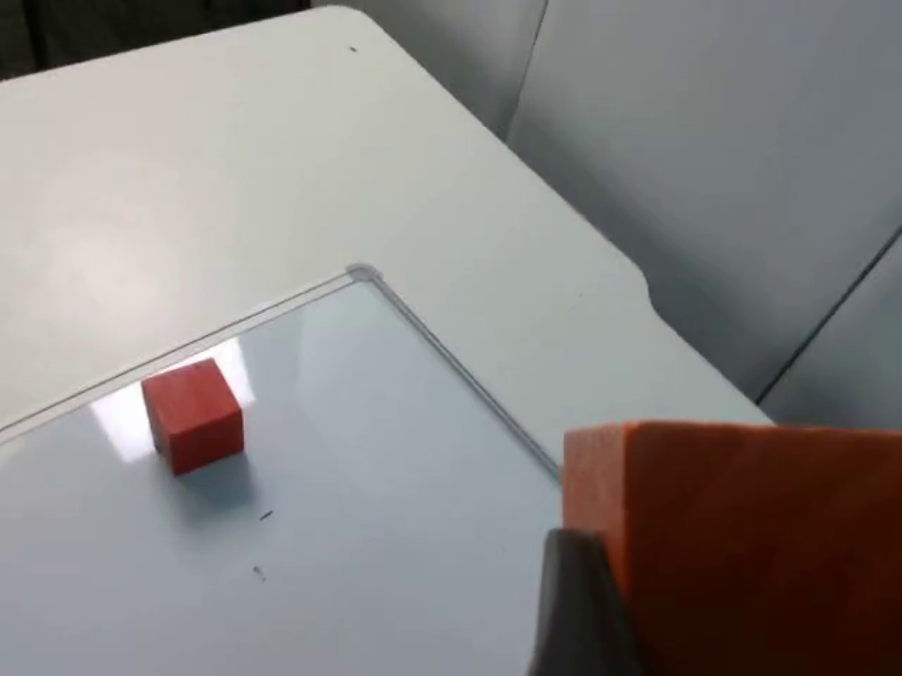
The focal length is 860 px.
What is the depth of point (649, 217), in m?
0.827
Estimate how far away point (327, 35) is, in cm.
92.6
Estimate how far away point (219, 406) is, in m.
0.557
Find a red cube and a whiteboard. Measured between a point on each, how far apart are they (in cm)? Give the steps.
Red cube: at (189, 400), depth ≈ 55.5 cm
Whiteboard: at (368, 542), depth ≈ 57.4 cm
Offset in the image plane ≈ 14.9 cm
Depth offset = 57.4 − 55.5 = 1.9 cm
Distance = √(offset in the image plane² + depth offset²) = √(14.9² + 1.9²) = 15.0 cm
